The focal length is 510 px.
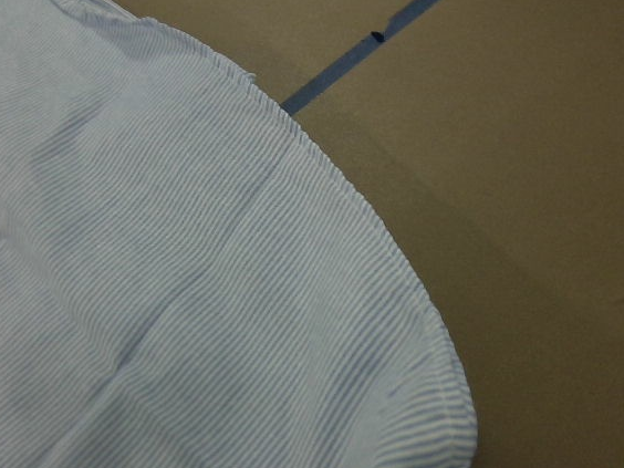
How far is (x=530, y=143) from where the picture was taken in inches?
8.68

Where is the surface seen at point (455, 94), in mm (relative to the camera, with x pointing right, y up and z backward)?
(66, 65, -238)

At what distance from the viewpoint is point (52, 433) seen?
0.199m

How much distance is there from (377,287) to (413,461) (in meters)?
0.060

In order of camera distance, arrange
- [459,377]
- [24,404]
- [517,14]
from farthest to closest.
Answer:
[517,14]
[24,404]
[459,377]

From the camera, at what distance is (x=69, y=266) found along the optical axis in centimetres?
22.7

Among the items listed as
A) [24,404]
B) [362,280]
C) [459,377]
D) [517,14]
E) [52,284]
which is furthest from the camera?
[517,14]

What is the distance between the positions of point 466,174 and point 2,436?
0.219 metres

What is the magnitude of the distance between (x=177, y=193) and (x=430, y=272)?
117 millimetres

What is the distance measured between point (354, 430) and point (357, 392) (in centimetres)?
1.2

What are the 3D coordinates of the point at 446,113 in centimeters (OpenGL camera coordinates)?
(6.1, 5.5, -23.5)

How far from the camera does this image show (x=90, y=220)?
23.6cm

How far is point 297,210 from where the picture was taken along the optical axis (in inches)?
8.37

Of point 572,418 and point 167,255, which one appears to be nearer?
point 572,418

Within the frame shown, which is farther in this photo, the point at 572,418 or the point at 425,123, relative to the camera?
the point at 425,123

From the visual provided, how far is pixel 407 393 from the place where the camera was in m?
0.160

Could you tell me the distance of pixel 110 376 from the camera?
20.4 centimetres

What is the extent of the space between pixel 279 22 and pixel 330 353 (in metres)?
0.188

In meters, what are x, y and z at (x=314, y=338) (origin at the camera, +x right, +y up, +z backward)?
(0.001, -0.038, -0.188)

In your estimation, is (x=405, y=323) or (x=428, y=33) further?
(x=428, y=33)

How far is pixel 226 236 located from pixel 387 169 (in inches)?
3.03

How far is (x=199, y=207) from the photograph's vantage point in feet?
0.745

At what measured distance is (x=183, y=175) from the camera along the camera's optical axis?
0.768 feet
